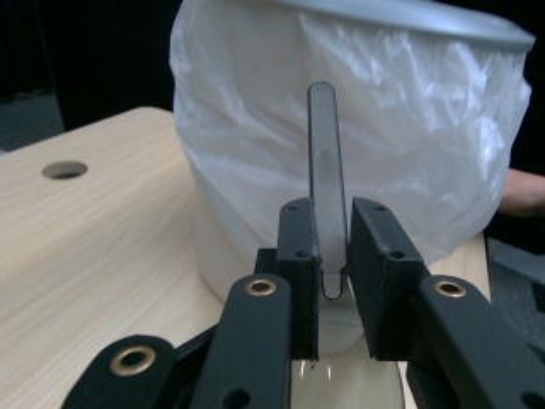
Along the camera's viewing axis, the point at (x=411, y=193) is 17.1 cm out.
Depth-wise, of the grey translucent stick at (x=324, y=171) and the point at (x=263, y=311), the nearer is the point at (x=263, y=311).
Of the pair the point at (x=36, y=375) and the point at (x=304, y=268), the one farther out is the point at (x=36, y=375).
Looking through the camera, the point at (x=339, y=103) is about 17.0 cm away.
Measured from the camera, the point at (x=448, y=82) is 15.7 cm away.
The distance of the point at (x=92, y=253) from the point at (x=448, y=82) is about 33.5 cm.
Along the camera's viewing axis, the point at (x=92, y=253) is 36.1 cm out.
